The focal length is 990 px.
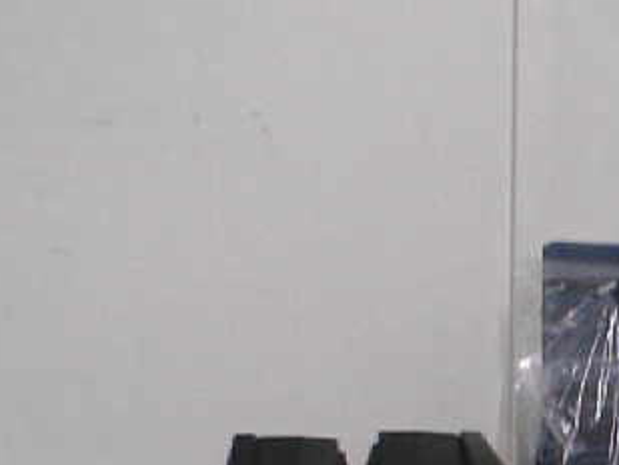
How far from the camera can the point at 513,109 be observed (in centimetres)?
88.9

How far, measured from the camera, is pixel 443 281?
34.11 inches

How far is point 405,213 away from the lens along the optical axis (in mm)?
874

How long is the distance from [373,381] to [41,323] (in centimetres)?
28.9

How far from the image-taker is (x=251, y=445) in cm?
11.2

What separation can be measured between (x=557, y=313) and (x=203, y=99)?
1.189 ft

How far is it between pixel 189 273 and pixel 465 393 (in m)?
0.262

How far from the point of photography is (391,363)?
2.808 feet

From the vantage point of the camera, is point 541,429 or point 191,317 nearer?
point 541,429

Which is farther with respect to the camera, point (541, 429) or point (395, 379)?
point (395, 379)

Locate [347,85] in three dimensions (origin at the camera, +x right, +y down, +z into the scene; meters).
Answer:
(0.034, -0.133, 0.889)

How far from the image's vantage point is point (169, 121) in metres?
0.882

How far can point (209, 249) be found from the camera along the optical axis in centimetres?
86.7

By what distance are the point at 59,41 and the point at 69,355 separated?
278 millimetres

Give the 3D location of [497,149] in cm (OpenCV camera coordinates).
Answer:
(16.9, -7.5, 88.3)

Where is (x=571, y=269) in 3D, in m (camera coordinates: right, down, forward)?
(0.225, 0.032, 0.842)

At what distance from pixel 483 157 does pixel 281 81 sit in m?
0.194

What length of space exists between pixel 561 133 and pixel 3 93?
496 mm

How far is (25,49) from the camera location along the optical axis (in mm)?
889

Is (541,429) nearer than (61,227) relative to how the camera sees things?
Yes

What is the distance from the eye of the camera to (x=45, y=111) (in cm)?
88.2
